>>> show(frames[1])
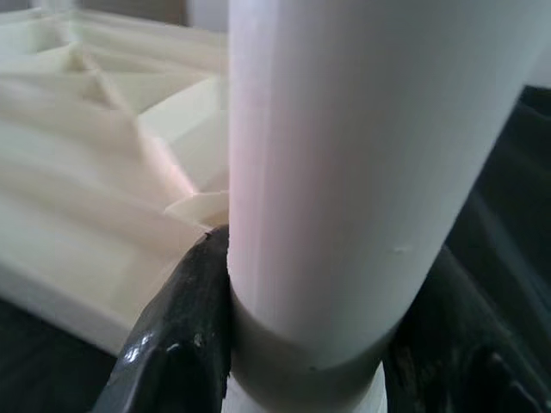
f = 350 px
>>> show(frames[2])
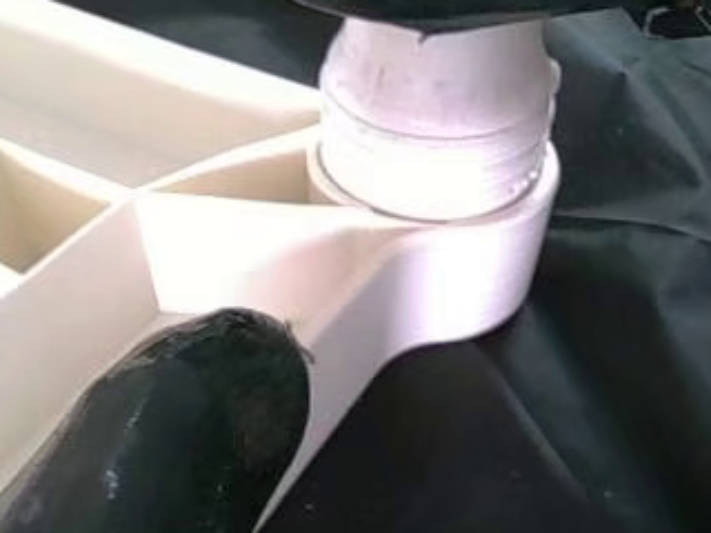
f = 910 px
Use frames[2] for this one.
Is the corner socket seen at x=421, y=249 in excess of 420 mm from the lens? no
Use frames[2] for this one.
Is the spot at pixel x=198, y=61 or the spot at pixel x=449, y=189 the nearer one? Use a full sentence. Of the spot at pixel x=449, y=189 and the spot at pixel x=198, y=61, the one nearer the lens is the spot at pixel x=449, y=189.
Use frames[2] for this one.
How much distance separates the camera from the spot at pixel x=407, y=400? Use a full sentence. From where the picture was taken, the spot at pixel x=407, y=400 is about 188 mm away.
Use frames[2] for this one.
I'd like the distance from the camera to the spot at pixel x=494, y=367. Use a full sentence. From the lens, the spot at pixel x=494, y=367 is about 195 mm away.
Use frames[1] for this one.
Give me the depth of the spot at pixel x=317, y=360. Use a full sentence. The distance between the lens and the spot at pixel x=317, y=360 is 61 mm.
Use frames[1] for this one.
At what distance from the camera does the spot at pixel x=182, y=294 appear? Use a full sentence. In camera coordinates, the spot at pixel x=182, y=294 has a depth of 61 mm.
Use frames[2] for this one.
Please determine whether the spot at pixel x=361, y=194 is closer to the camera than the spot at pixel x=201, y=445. no
